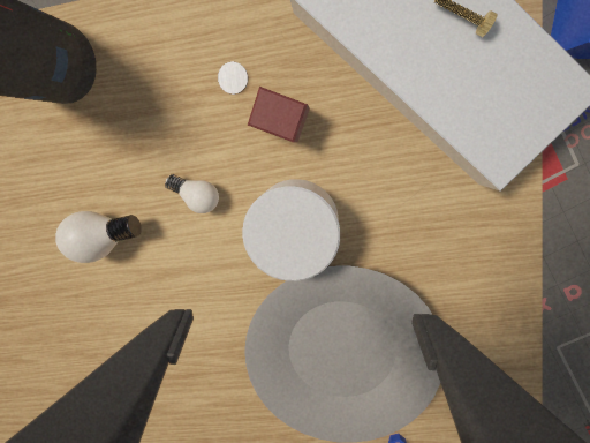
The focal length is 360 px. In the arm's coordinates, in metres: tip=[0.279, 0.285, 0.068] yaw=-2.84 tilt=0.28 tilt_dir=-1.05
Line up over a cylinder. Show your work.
Cylinder: at (292, 231)
Going straight down, the gripper lands at: (314, 229)
Gap right in the image ~ -0.014 m
Gap up in the image ~ -0.001 m
Image right, in the arm's axes = (cos(yaw), sin(yaw)) = (cos(-2.84), sin(-2.84)) = (-0.955, -0.297)
Image up, in the arm's axes = (-sin(yaw), cos(yaw)) = (0.297, -0.955)
Move = gap right * image right + gap up * image up = -0.014 * (-0.955, -0.297) + (-0.001) * (0.297, -0.955) = (0.013, 0.005) m
Target = tip + move = (0.279, 0.285) + (0.013, 0.005) = (0.292, 0.290) m
Distance to move = sqrt(0.013**2 + 0.005**2) = 0.014 m
Lined up before moving (within 0.02 m)? 0.014 < 0.02, so yes
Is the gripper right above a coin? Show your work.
Coin: at (233, 77)
Going straight down, the gripper lands at: (314, 229)
Gap right in the image ~ -0.059 m
Gap up in the image ~ 0.096 m
Image right, in the arm's axes = (cos(yaw), sin(yaw)) = (cos(-2.84), sin(-2.84)) = (-0.955, -0.297)
Image up, in the arm's axes = (-sin(yaw), cos(yaw)) = (0.297, -0.955)
Move = gap right * image right + gap up * image up = -0.059 * (-0.955, -0.297) + 0.096 * (0.297, -0.955) = (0.085, -0.074) m
Target = tip + move = (0.279, 0.285) + (0.085, -0.074) = (0.364, 0.211) m
Distance to move = sqrt(0.085**2 + (-0.074)**2) = 0.113 m
Lined up (within 0.02 m)? 0.113 >= 0.02, so no
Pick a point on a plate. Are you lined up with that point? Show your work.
Plate: at (340, 355)
Going straight down, the gripper lands at: (314, 229)
Gap right in the image ~ 0.021 m
Gap up in the image ~ -0.111 m
Image right, in the arm's axes = (cos(yaw), sin(yaw)) = (cos(-2.84), sin(-2.84)) = (-0.955, -0.297)
Image up, in the arm's axes = (-sin(yaw), cos(yaw)) = (0.297, -0.955)
Move = gap right * image right + gap up * image up = 0.021 * (-0.955, -0.297) + (-0.111) * (0.297, -0.955) = (-0.053, 0.100) m
Target = tip + move = (0.279, 0.285) + (-0.053, 0.100) = (0.226, 0.385) m
Distance to move = sqrt((-0.053)**2 + 0.100**2) = 0.113 m
Lined up (within 0.02 m)? 0.113 >= 0.02, so no
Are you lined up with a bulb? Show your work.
Bulb: at (194, 193)
Going straight down, the gripper lands at: (314, 229)
Gap right in the image ~ -0.083 m
Gap up in the image ~ 0.019 m
Image right, in the arm's axes = (cos(yaw), sin(yaw)) = (cos(-2.84), sin(-2.84)) = (-0.955, -0.297)
Image up, in the arm's axes = (-sin(yaw), cos(yaw)) = (0.297, -0.955)
Move = gap right * image right + gap up * image up = -0.083 * (-0.955, -0.297) + 0.019 * (0.297, -0.955) = (0.085, 0.007) m
Target = tip + move = (0.279, 0.285) + (0.085, 0.007) = (0.364, 0.292) m
Distance to move = sqrt(0.085**2 + 0.007**2) = 0.085 m
Lined up (within 0.02 m)? 0.085 >= 0.02, so no
